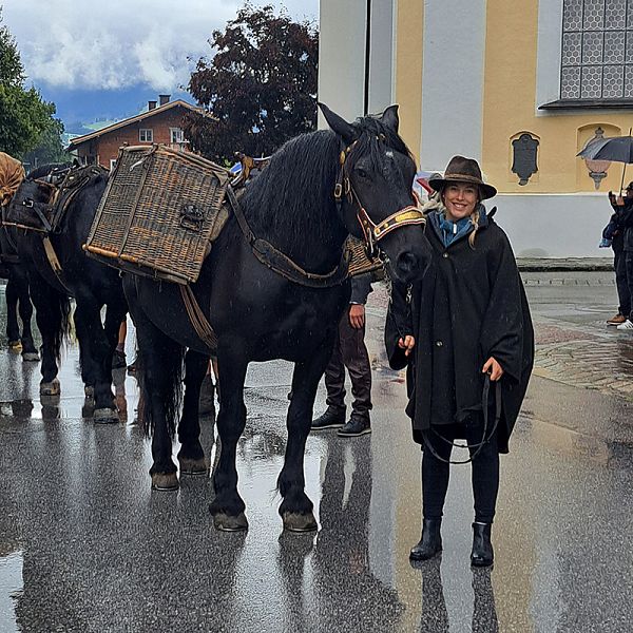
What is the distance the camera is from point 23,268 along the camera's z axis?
1015 cm

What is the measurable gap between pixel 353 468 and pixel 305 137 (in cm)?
249

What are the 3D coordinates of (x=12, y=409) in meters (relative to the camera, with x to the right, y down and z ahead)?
(-2.45, 0.75, 8.94)

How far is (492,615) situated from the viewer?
464 centimetres

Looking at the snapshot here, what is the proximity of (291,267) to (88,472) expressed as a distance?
2291 millimetres

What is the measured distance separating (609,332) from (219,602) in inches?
384

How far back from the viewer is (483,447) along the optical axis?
522cm

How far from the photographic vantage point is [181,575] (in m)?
5.09

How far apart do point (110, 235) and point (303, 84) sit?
33.1 m

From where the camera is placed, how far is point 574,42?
935 inches

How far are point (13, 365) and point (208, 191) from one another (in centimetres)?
590

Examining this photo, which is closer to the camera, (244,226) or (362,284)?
(244,226)

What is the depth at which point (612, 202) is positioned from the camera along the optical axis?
46.3ft

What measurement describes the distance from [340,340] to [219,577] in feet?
11.5

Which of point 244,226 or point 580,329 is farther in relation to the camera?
point 580,329

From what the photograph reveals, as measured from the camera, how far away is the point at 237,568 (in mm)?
5215

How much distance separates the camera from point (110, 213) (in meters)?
6.28

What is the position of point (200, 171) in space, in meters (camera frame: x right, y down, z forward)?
(-0.64, -0.81, 6.16)

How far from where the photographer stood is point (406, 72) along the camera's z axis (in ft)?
80.9

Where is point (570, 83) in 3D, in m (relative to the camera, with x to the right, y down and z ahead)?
(5.48, -5.02, 23.92)

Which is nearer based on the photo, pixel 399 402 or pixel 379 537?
pixel 379 537

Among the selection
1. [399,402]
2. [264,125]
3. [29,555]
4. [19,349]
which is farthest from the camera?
[264,125]

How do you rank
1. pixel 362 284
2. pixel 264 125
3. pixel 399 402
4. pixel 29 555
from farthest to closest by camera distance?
pixel 264 125, pixel 399 402, pixel 362 284, pixel 29 555
